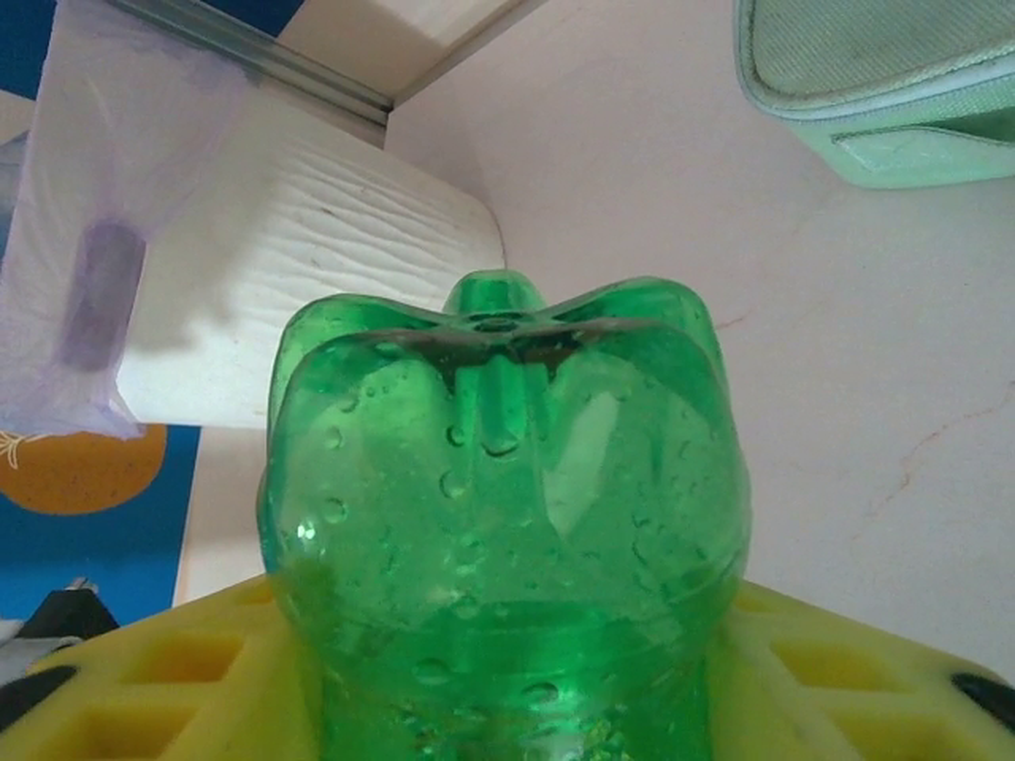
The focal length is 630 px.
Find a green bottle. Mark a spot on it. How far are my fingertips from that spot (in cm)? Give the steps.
Where the fingertips would meet: pixel (513, 603), depth: about 9.4 cm
Green bottle: pixel (505, 519), depth: about 6.5 cm
Ahead = object depth - fingertip depth = 6.5 - 9.4 = -2.9 cm
Right of the fingertips: about -0.1 cm
Down from the fingertips: about -1.9 cm
Straight-line distance = sqrt(ahead^2 + right^2 + down^2) = sqrt((-2.9)^2 + (-0.1)^2 + (-1.9)^2) = 3.5 cm
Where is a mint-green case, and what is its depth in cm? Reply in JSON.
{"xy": [896, 87], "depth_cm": 18.8}
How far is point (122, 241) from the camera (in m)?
0.306
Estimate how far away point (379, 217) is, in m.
0.409
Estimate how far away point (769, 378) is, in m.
0.302
